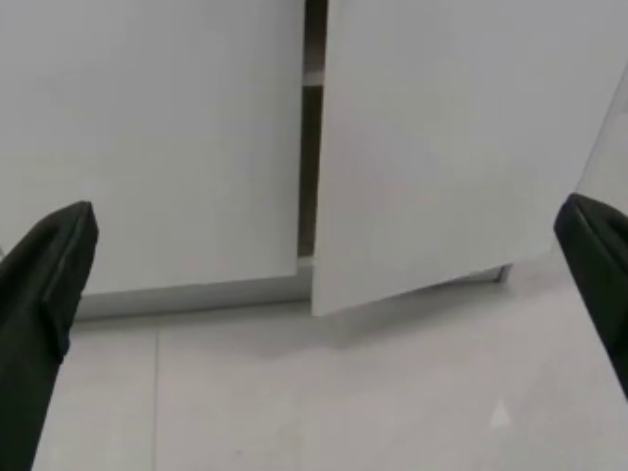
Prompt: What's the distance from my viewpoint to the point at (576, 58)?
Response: Roughly 28.1 inches.

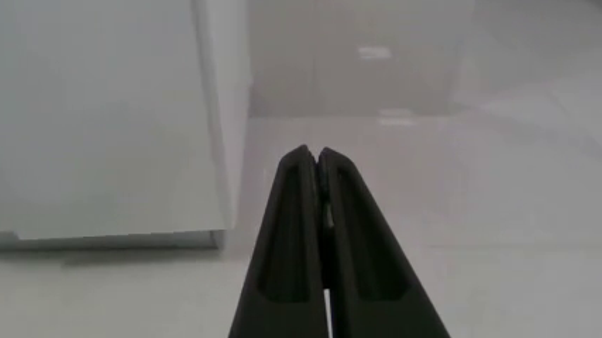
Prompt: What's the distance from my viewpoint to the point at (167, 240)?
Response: Roughly 35.7 inches.

